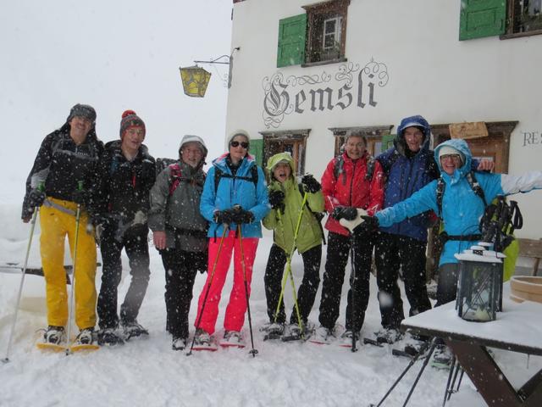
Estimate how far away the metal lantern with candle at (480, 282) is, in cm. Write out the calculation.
Edge pixels: (480, 242), (480, 322)
True size ≈ 38.0 cm
Apparent size = 322 - 242 = 80 px
Focal length ≈ 450 px
Distance = focal length * true size / apparent size = 450 * 38.0 / 80 = 213.8 cm
